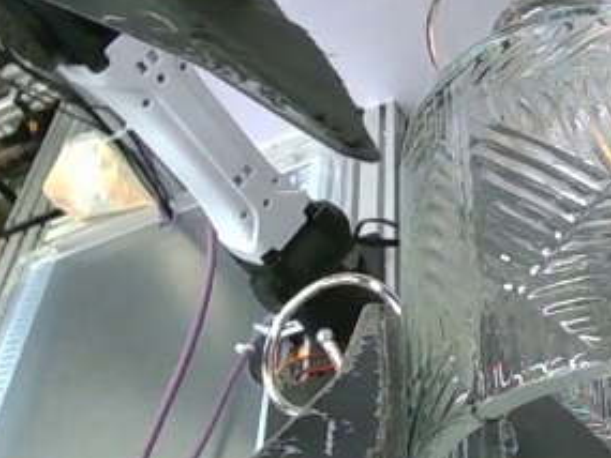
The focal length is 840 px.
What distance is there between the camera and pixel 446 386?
10.4 cm

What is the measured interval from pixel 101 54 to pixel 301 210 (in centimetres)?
18.8

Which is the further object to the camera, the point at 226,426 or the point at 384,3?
the point at 384,3

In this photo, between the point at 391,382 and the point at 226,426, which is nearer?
the point at 391,382

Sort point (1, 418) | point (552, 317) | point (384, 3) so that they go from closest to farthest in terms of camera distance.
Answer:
point (552, 317), point (384, 3), point (1, 418)

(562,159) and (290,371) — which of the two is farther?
(290,371)

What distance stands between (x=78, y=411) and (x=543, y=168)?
2.738 ft

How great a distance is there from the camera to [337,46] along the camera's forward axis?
91.7 cm

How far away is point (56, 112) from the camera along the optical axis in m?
1.508

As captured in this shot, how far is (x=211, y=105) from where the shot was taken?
0.583m

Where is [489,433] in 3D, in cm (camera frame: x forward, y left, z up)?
(9.3, -2.1, -2.3)

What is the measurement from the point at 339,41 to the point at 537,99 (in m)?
0.810

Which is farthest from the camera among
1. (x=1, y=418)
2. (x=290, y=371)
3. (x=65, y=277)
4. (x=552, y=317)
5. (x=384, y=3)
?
(x=65, y=277)

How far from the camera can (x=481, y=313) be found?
0.105 metres

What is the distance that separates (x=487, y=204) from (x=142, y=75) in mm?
455

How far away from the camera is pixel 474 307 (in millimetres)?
107

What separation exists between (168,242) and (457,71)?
879 millimetres

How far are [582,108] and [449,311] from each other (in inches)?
1.41

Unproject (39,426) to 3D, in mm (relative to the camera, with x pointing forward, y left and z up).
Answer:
(900, 261, -199)

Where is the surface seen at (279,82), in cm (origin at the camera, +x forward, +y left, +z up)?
(18.7, 0.5, 3.2)

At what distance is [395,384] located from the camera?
4.26 inches

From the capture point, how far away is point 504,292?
104 mm

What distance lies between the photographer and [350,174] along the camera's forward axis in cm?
91.0
